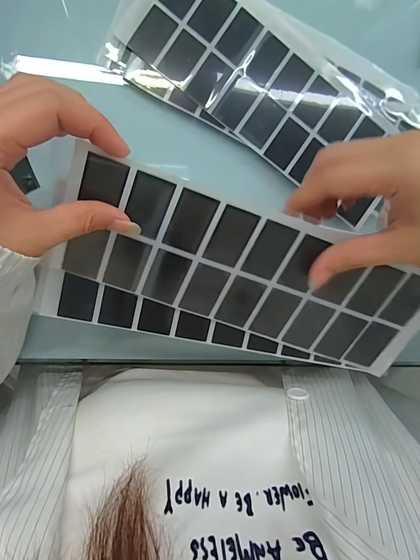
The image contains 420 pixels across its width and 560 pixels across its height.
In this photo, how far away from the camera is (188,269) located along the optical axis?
0.226m

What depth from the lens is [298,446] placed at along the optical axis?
23.2 cm

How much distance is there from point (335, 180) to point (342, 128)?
140mm

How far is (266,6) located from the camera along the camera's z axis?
0.888 ft

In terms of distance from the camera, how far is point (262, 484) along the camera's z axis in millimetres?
213

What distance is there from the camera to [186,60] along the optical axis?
0.263 metres

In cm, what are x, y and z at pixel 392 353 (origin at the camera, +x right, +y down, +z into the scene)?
(14.4, 5.7, 27.5)

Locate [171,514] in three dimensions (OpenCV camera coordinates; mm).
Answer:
(-21, 122, 177)

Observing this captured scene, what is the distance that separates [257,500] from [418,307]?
0.577 ft

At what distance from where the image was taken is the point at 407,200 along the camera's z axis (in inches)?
7.07

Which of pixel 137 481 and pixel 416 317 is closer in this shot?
pixel 137 481

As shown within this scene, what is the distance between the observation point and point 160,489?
7.20 inches

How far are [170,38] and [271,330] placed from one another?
250mm

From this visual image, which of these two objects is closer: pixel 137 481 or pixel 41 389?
pixel 137 481

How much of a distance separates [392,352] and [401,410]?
5.18 inches

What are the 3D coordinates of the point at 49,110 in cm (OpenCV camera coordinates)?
(-7.4, -7.8, 14.1)

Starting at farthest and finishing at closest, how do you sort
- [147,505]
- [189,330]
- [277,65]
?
[277,65], [189,330], [147,505]

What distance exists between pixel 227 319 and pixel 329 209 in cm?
11.0

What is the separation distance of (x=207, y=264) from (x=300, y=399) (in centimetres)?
13.4

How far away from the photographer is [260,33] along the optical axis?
0.892 ft

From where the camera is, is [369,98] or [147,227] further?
[369,98]

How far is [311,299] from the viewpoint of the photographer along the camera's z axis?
0.247 m

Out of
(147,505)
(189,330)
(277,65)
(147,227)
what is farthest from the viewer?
(277,65)
